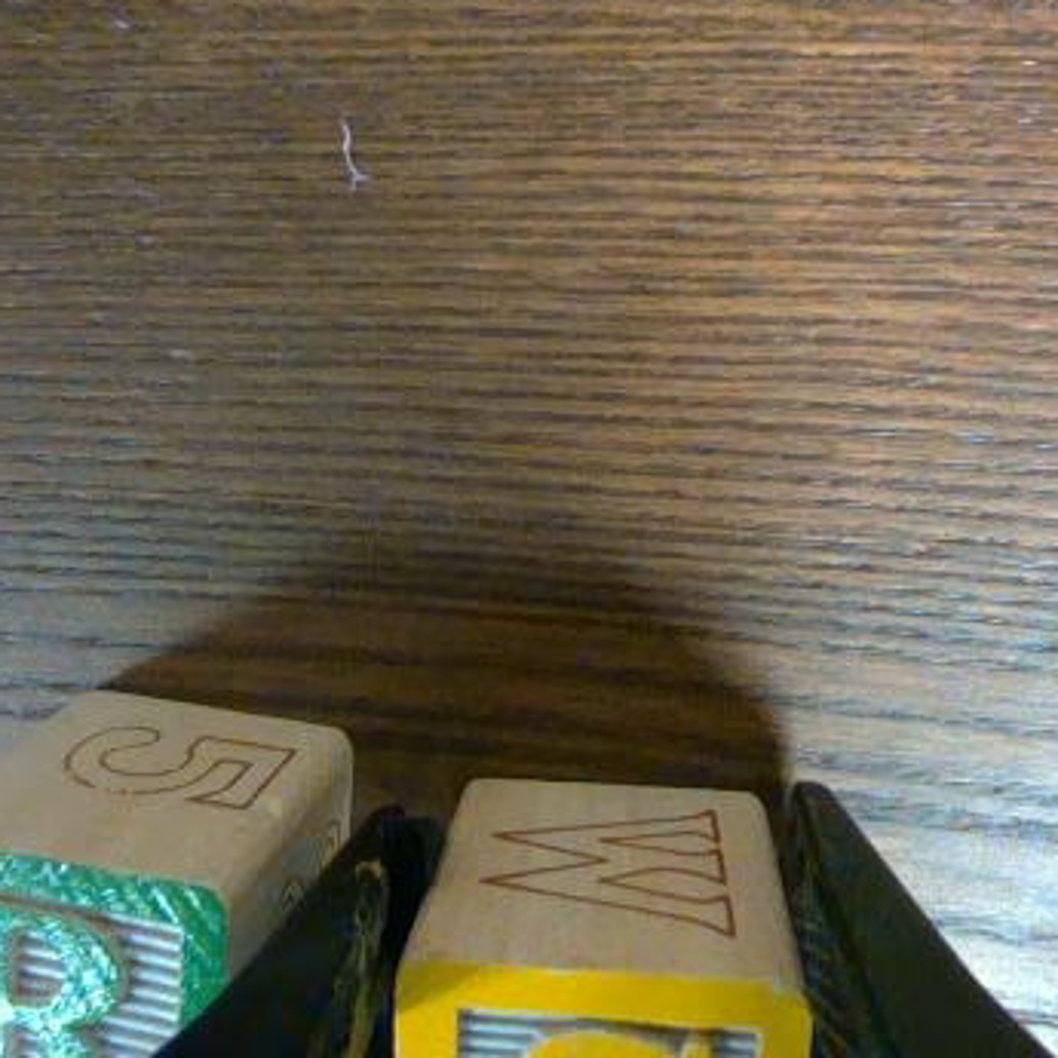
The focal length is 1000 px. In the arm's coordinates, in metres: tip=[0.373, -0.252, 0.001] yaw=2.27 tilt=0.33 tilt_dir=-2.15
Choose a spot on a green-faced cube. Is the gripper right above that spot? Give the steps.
Green-faced cube: at (81, 884)
Spot straight below the gripper: (567, 859)
Offset right in the picture ≈ -0.035 m
Offset up in the picture ≈ 0.006 m (measured in the arm's xy plane; from this camera angle, the point appears below the landing spot)
Picture right, in the arm's axes = (cos(yaw), sin(yaw)) = (cos(2.27), sin(2.27)) = (-0.644, 0.765)
Picture up, in the arm's axes = (-sin(yaw), cos(yaw)) = (-0.765, -0.644)
Move = offset right × picture right + offset up × picture up = -0.035 × (-0.644, 0.765) + 0.006 × (-0.765, -0.644) = (0.018, -0.031) m
Goal = tip + move = (0.373, -0.252) + (0.018, -0.031) = (0.391, -0.283) m
Length of the move = √(0.018² + (-0.031)²) = 0.036 m
Lined up (within 0.02 m)? 0.036 ≥ 0.02, so no
